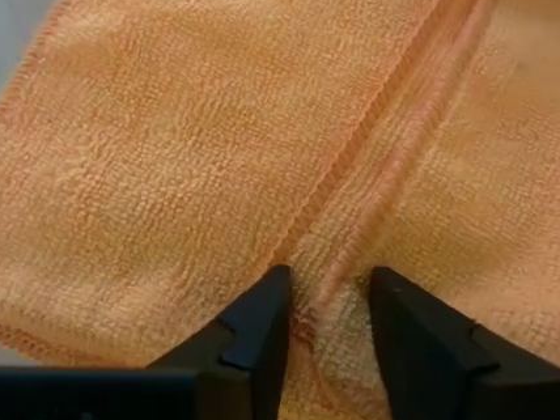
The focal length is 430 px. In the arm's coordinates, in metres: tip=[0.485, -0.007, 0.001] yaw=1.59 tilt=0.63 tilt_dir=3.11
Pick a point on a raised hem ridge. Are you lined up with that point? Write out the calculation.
Raised hem ridge: at (332, 267)
Spot straight below the gripper: (330, 286)
Error right in the picture ≈ 0.000 m
Error up in the picture ≈ 0.004 m
Picture right, in the arm's axes = (cos(yaw), sin(yaw)) = (cos(1.59), sin(1.59)) = (-0.019, 1.000)
Picture up, in the arm's axes = (-sin(yaw), cos(yaw)) = (-1.000, -0.019)
Move = error right · picture right + error up · picture up = 0.000 · (-0.019, 1.000) + 0.004 · (-1.000, -0.019) = (-0.004, 0.000) m
Goal = tip + move = (0.485, -0.007) + (-0.004, 0.000) = (0.481, -0.007) m
Distance to move = √((-0.004)² + 0.000²) = 0.004 m
Lined up (within 0.02 m)? 0.004 < 0.02, so yes
